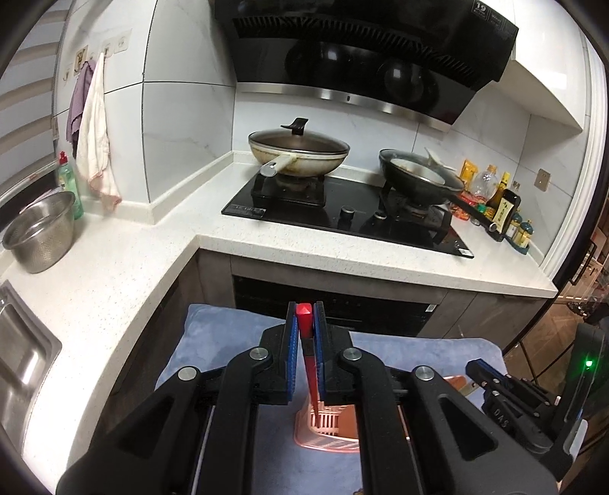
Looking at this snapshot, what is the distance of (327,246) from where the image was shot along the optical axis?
0.545 metres

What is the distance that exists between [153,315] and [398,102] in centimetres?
100.3

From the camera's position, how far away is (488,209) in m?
0.794

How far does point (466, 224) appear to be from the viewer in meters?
0.822

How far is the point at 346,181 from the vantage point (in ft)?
3.086

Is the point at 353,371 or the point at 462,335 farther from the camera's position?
the point at 462,335

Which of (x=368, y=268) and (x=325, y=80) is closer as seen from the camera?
(x=368, y=268)

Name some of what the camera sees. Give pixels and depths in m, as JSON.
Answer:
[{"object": "red chopstick", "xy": [306, 343], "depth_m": 0.120}]

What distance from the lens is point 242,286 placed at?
2.022ft

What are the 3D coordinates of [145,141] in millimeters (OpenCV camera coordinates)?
(-368, -243, 406)

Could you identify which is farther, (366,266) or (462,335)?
(462,335)

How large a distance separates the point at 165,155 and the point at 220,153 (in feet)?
1.257

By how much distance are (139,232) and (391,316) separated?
725 mm

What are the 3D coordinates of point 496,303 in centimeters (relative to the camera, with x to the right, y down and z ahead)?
(64.4, 18.9, 57.8)

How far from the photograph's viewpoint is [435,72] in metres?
0.547

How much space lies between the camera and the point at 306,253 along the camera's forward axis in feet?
1.687

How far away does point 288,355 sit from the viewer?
0.078m

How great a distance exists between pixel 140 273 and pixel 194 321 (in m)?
0.146
